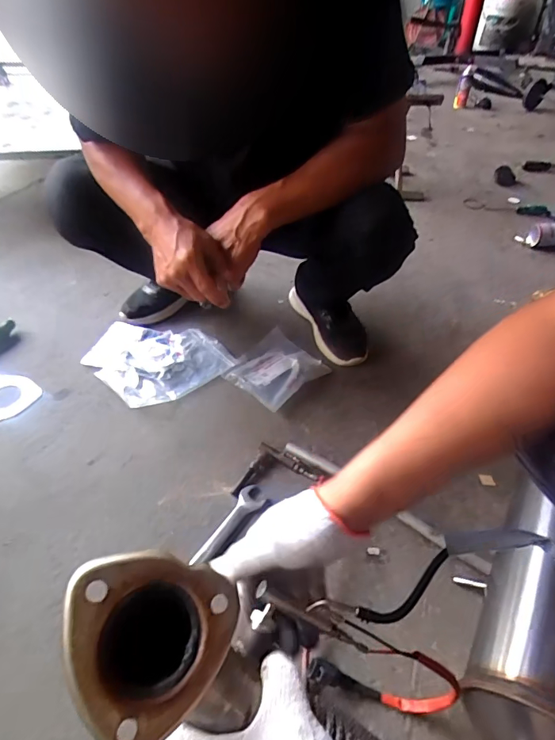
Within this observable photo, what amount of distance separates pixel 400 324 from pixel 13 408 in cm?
79.9

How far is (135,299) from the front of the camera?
3.267ft

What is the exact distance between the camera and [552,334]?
37.4 centimetres

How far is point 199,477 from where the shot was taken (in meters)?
0.714

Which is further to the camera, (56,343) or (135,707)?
(56,343)

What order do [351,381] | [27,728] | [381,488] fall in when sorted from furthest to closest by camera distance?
[351,381] > [27,728] > [381,488]

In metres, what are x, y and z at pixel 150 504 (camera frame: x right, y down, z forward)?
(-0.192, 0.203, 0.683)

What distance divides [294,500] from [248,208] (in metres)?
0.398

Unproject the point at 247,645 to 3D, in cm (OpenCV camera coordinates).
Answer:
(-2.3, 21.6, 35.5)

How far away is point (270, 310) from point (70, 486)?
559 millimetres

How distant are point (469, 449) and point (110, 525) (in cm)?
51.2

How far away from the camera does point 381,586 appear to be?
60.7cm

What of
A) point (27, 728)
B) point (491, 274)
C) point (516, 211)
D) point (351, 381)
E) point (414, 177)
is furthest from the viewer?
point (414, 177)

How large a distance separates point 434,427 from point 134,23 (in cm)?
42.3

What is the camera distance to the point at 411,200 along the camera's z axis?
1624 millimetres

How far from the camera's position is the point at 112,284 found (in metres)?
1.092

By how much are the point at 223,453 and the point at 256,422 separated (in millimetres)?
82

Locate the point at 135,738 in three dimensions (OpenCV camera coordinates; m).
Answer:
(-0.085, 0.222, 0.273)

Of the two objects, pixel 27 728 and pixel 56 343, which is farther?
pixel 56 343

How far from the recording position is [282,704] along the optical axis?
1.021 feet

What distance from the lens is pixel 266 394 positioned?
818 millimetres

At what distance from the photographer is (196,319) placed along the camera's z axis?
0.978 metres

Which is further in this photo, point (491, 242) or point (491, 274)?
point (491, 242)
